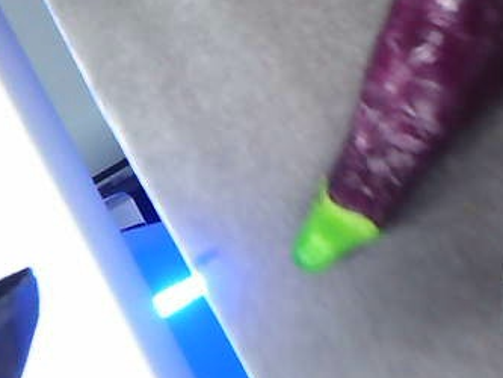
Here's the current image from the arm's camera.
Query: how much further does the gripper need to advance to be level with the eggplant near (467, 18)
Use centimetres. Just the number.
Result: 4.6
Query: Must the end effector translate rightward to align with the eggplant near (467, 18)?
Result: yes
